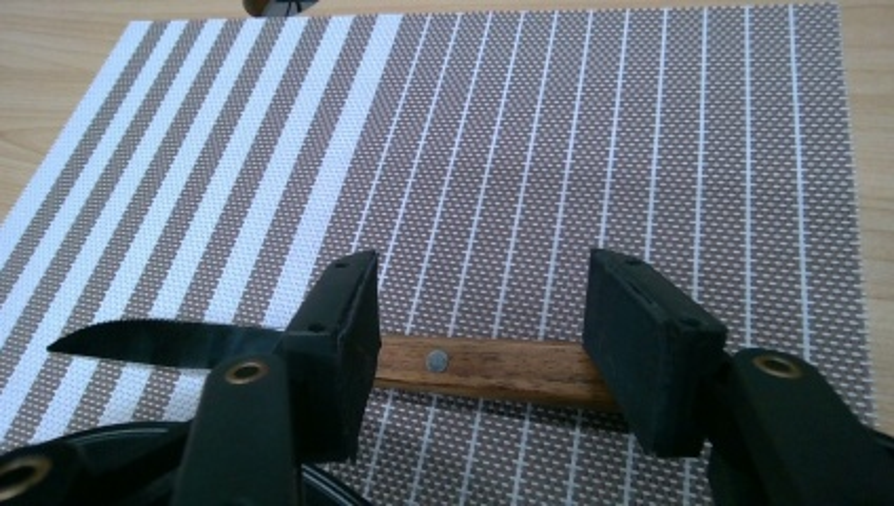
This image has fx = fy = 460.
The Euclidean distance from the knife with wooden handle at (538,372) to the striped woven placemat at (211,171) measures 14.5 cm.
